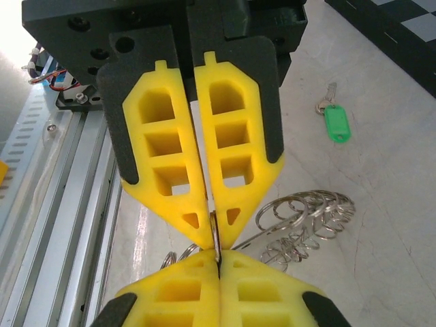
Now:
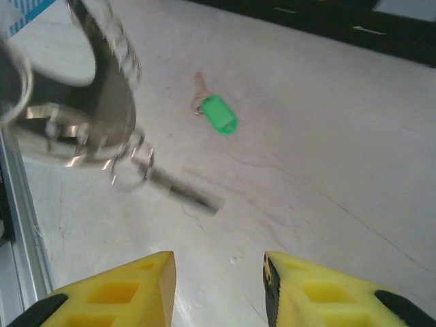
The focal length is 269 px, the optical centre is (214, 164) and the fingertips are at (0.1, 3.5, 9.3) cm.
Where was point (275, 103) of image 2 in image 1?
[389, 143]
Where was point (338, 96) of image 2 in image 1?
out of view
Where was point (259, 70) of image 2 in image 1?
[388, 111]
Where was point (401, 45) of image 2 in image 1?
out of view
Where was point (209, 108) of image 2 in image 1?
[331, 114]
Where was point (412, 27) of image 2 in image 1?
out of view
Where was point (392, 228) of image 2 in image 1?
out of view
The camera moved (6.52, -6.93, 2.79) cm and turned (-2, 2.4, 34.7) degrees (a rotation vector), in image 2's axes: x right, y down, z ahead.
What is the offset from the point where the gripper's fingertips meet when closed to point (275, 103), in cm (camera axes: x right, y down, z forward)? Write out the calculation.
Same point in image 1: (389, 143)
Lens distortion: small
Without the rotation = (389, 143) rotated by (2, -2.4, -34.7) degrees = (331, 43)
Shift in y = 43 − 103 = -60 px
Pixels from centre = 43 − 164 = -121 px
Depth = (focal length × move down − pixels from centre × move ahead) / shift = (269 × (-6.93) − (-121) × 2.79) / (-60) = (-1864.17 − (-337.59)) / (-60) = -1526.58 / (-60) = 25.4 cm
Right of the camera = (x − centre x) × depth / focal length = (275 − 214) × 25.4 / 269 = 5.8 cm
Down from the camera = (y − centre y) × depth / focal length = (103 − 164) × 25.4 / 269 = -5.8 cm
From the fingertips = (right, down, depth) − fingertips = (5.8, -5.8, 25.4) − (0.1, 3.5, 9.3) = (5.7, -9.3, 16.1) cm
Between the fingers? no
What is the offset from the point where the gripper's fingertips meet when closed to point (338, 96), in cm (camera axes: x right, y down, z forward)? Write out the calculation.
Same point in image 1: out of view, so can't triangulate
Depth ≈ 23.1 cm
Right of the camera = (x − centre x) × depth / focal length = (338 − 214) × 23.1 / 269 = 10.6 cm
Down from the camera = (y − centre y) × depth / focal length = (96 − 164) × 23.1 / 269 = -5.8 cm
From the fingertips = (right, down, depth) − fingertips = (10.6, -5.8, 23.1) − (0.1, 3.5, 9.3) = (10.5, -9.3, 13.8) cm
Between the fingers? no
